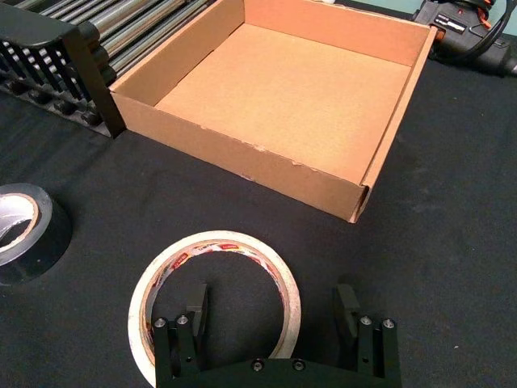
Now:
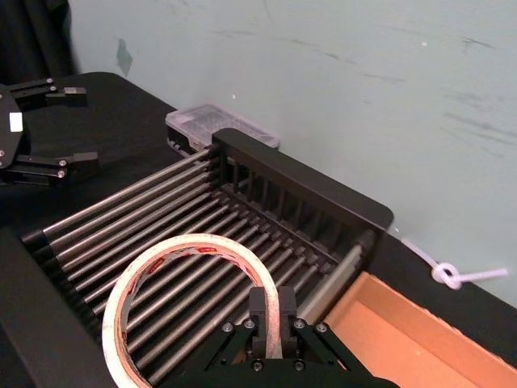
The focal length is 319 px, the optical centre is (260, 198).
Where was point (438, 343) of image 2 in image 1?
[304, 22]
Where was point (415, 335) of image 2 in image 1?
[290, 27]
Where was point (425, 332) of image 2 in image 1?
[294, 18]
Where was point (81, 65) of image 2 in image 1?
out of view
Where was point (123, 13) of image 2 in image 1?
out of view
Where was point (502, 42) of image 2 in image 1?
out of view
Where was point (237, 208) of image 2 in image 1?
out of view
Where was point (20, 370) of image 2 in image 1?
out of view
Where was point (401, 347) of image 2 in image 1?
[280, 40]
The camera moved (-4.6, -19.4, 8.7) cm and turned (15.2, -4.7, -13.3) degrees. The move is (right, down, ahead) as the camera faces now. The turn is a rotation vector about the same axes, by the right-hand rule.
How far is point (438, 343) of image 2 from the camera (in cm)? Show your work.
Match in image 1: (304, 22)
Lens distortion: small
Without the rotation = (304, 22) rotated by (-15.2, 4.7, 13.3) degrees = (353, 134)
Parallax in y = 134 - 343 = -209 px
Pixels from centre = 134 - 198 = -64 px
Depth = (focal length * move down - pixels from centre * move ahead) / parallax = (319 * (-19.4) - (-64) * 8.7) / (-209) = (-6188.6 - (-556.8)) / (-209) = -5631.8 / (-209) = 26.9 cm
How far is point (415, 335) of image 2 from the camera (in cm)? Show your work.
Match in image 1: (290, 27)
Lens distortion: small
Without the rotation = (290, 27) rotated by (-15.2, 4.7, 13.3) degrees = (339, 135)
Parallax in y = 135 - 335 = -200 px
Pixels from centre = 135 - 198 = -63 px
Depth = (focal length * move down - pixels from centre * move ahead) / parallax = (319 * (-19.4) - (-63) * 8.7) / (-200) = (-6188.6 - (-548.1)) / (-200) = -5640.5 / (-200) = 28.2 cm
